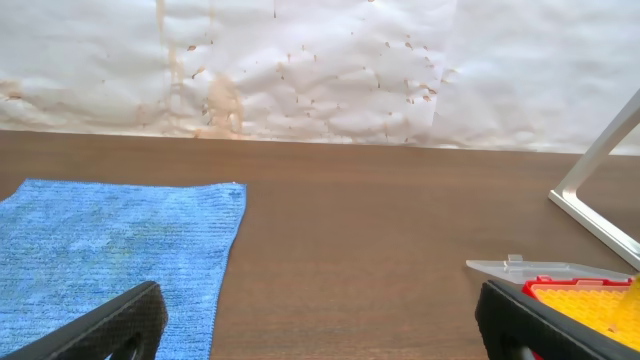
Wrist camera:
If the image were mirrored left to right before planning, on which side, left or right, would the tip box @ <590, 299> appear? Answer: Left
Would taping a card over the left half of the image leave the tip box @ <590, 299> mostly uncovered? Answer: Yes
